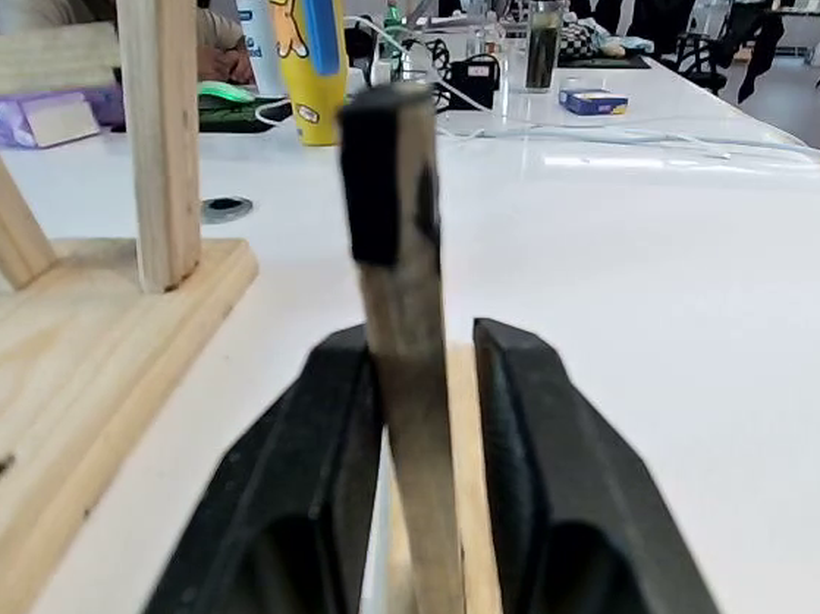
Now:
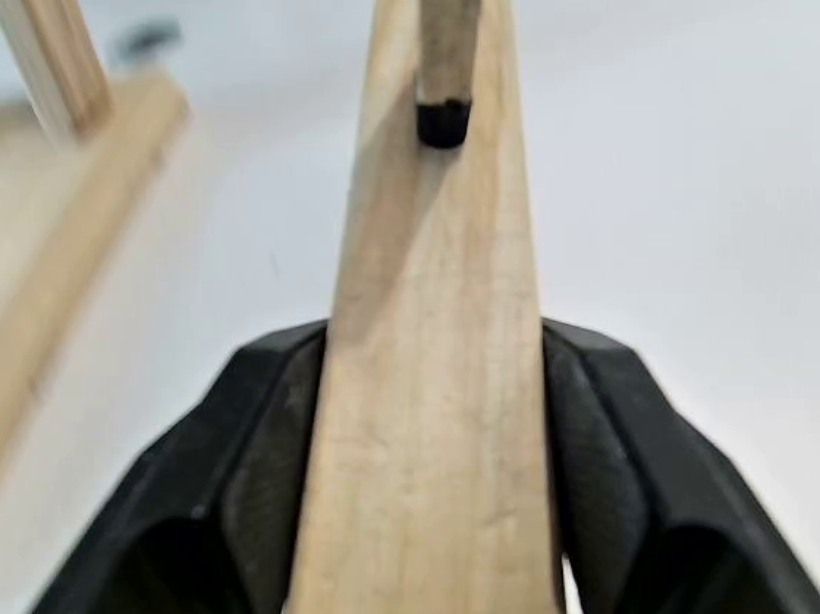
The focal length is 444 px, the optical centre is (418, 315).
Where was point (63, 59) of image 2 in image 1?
[179, 230]
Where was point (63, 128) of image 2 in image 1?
[158, 278]
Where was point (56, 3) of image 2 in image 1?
[187, 191]
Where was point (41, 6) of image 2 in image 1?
[176, 192]
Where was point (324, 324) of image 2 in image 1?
on the gripper
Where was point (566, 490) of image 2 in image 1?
on the gripper
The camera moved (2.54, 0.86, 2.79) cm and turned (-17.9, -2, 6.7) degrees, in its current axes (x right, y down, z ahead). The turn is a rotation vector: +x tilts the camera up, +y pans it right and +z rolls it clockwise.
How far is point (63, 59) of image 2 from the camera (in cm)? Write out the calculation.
Match in image 1: (179, 230)
Lens distortion: small
Corrected for the turn = (179, 230) rotated by (17.9, 2, -6.7) degrees = (157, 107)
Parallax in x = 157 - 63 = 94 px
Pixels from centre = 157 - 418 = -261 px
Depth = (focal length * move right - pixels from centre * move ahead) / parallax = (444 * 2.54 - (-261) * 2.79) / 94 = (1127.76 - (-728.19)) / 94 = 1855.95 / 94 = 19.7 cm
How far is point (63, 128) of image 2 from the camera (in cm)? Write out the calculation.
Match in image 1: (158, 278)
Lens distortion: small
Corrected for the turn = (158, 278) rotated by (17.9, 2, -6.7) degrees = (151, 165)
Parallax in x = 151 - 63 = 88 px
Pixels from centre = 151 - 418 = -267 px
Depth = (focal length * move right - pixels from centre * move ahead) / parallax = (444 * 2.54 - (-267) * 2.79) / 88 = (1127.76 - (-744.93)) / 88 = 1872.69 / 88 = 21.3 cm
